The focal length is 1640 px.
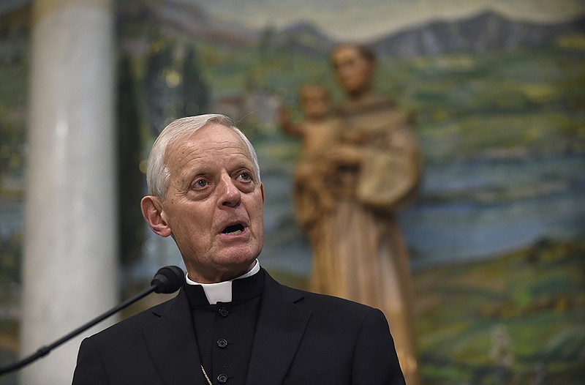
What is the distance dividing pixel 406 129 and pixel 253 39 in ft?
7.84

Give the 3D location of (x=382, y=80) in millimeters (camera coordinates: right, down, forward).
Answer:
(850, -1049, 15477)

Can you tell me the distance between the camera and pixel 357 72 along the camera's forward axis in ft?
47.2

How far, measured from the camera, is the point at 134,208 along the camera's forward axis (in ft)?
49.0

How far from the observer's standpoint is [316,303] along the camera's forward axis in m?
4.89

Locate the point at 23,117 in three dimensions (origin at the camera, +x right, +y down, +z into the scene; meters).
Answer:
(-2.51, -0.70, 15.30)

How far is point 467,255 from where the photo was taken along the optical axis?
583 inches

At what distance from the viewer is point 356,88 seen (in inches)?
570

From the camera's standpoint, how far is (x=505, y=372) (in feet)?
46.6

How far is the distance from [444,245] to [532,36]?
2.31 meters

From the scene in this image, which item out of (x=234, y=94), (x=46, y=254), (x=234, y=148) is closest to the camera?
(x=234, y=148)

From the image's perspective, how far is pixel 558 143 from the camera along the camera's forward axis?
49.7 ft

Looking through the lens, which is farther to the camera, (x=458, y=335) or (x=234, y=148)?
(x=458, y=335)

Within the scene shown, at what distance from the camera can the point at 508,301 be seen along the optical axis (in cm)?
1451

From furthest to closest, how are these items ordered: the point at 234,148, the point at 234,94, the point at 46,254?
the point at 234,94
the point at 46,254
the point at 234,148

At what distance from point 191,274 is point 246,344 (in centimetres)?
40

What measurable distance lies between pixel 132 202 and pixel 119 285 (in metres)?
0.78

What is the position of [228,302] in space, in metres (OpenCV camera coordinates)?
(-0.19, 0.33, 4.92)

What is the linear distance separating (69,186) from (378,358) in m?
9.13

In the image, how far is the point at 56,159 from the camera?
13.5 metres

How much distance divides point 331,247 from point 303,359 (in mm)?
9118

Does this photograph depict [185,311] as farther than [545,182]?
No

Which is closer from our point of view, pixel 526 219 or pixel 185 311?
pixel 185 311
